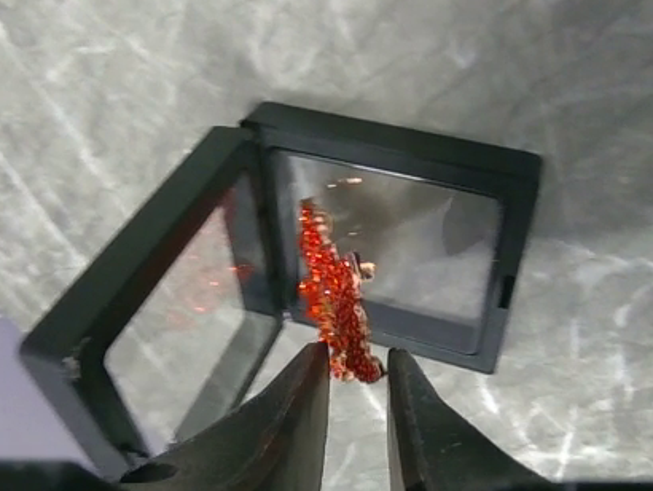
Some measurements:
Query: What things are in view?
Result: A sparkly red item, an open black-framed case, gripper fingers, a grey surface.
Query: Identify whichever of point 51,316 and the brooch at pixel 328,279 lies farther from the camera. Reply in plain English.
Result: The brooch at pixel 328,279 is deeper.
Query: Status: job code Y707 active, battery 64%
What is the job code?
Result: The job code is Y707.
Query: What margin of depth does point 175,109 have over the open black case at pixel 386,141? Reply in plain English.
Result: Point 175,109 is 0.026 m farther back.
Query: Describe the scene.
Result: A dark two-fingered gripper is at a sparkly red, beaded-looking item above an open case with black frames and clear panels. The case rests on a mottled grey surface with pale streaks. A plain lilac area shows at the left edge.
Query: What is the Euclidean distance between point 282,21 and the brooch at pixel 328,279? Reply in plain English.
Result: Around 0.058 m, point to point.
